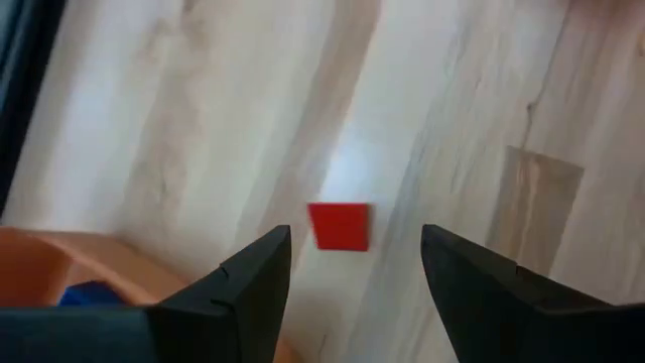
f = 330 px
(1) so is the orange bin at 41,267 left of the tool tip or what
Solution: Yes.
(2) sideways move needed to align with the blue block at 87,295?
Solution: Left by 0.148 meters.
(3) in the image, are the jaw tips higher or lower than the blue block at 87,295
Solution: Higher.
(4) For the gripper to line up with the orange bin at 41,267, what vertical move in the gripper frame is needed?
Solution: Down by 0.063 meters.
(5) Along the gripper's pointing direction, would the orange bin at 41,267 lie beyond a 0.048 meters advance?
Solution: Yes.
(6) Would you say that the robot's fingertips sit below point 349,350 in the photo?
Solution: No.
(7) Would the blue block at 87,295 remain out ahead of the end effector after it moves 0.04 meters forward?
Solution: Yes.
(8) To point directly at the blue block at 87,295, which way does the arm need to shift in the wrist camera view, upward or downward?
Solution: Down.
